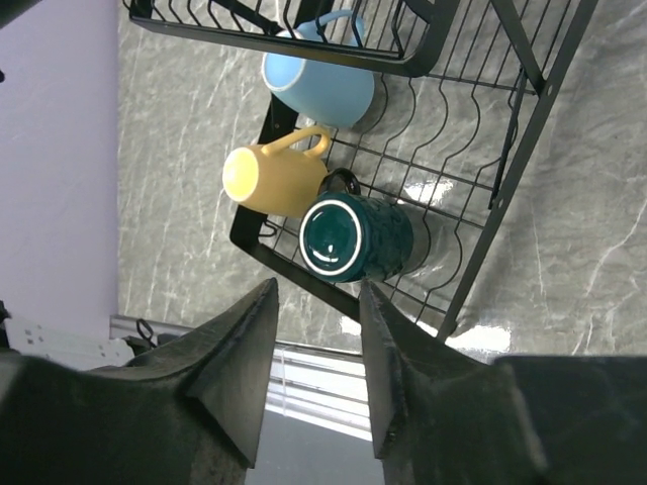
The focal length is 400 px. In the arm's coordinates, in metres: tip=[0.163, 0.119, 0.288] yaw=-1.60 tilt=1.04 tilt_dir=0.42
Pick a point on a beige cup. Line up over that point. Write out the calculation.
Beige cup: at (273, 179)
Going straight down, the gripper lands at: (508, 262)
Error right in the picture ≈ -0.200 m
Error up in the picture ≈ 0.084 m
Picture right, in the arm's axes = (cos(yaw), sin(yaw)) = (cos(-1.60), sin(-1.60)) = (-0.029, -1.000)
Picture up, in the arm's axes = (-sin(yaw), cos(yaw)) = (1.000, -0.029)
Move = error right * picture right + error up * picture up = -0.200 * (-0.029, -1.000) + 0.084 * (1.000, -0.029) = (0.090, 0.198) m
New position = tip + move = (0.163, 0.119) + (0.090, 0.198) = (0.253, 0.317) m
Length of the move = sqrt(0.090^2 + 0.198^2) = 0.217 m
Lined up to begin with (within 0.02 m)? 0.217 >= 0.02, so no
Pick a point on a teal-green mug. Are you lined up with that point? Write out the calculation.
Teal-green mug: at (356, 237)
Going straight down, the gripper lands at: (508, 262)
Error right in the picture ≈ -0.098 m
Error up in the picture ≈ 0.022 m
Picture right, in the arm's axes = (cos(yaw), sin(yaw)) = (cos(-1.60), sin(-1.60)) = (-0.029, -1.000)
Picture up, in the arm's axes = (-sin(yaw), cos(yaw)) = (1.000, -0.029)
Move = error right * picture right + error up * picture up = -0.098 * (-0.029, -1.000) + 0.022 * (1.000, -0.029) = (0.025, 0.097) m
New position = tip + move = (0.163, 0.119) + (0.025, 0.097) = (0.188, 0.216) m
Length of the move = sqrt(0.025^2 + 0.097^2) = 0.100 m
Lined up (within 0.02 m)? 0.100 >= 0.02, so no
